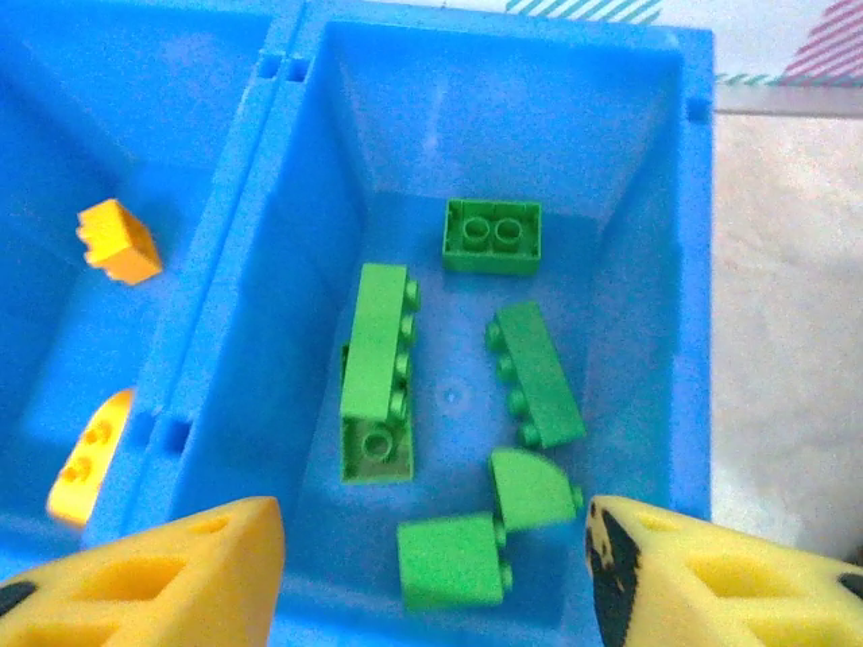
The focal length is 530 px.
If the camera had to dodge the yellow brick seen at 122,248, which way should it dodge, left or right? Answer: Right.
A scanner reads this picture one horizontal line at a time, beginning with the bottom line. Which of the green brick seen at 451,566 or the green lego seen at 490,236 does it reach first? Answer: The green brick.
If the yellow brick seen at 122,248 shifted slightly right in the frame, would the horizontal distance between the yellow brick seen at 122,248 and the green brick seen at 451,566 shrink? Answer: Yes.
